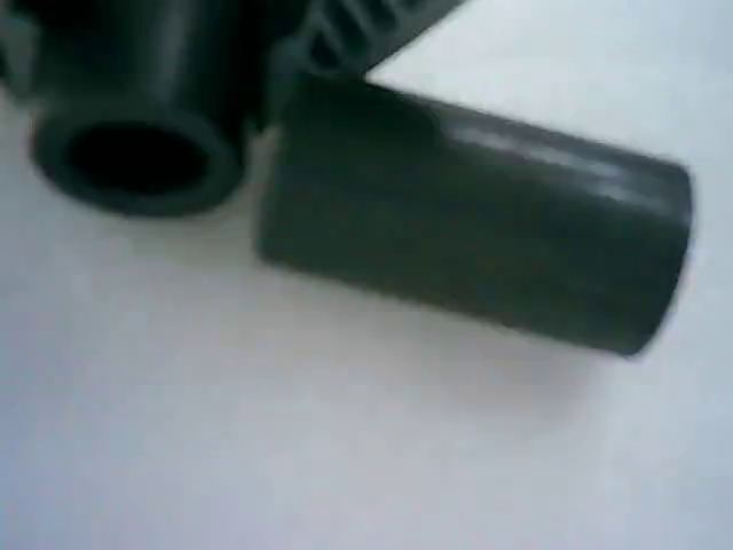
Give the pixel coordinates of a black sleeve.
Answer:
[469, 225]

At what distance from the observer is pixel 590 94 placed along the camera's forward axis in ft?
0.385
